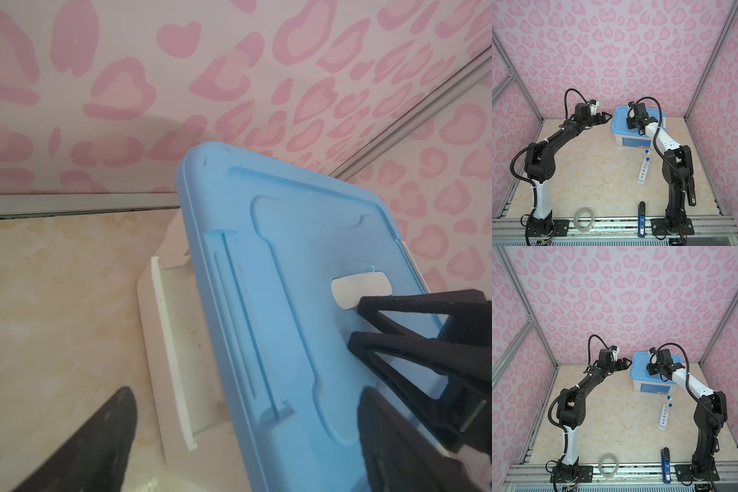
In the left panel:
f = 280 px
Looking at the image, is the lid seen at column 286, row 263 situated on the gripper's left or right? right
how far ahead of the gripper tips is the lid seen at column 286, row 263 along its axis 4.1 in
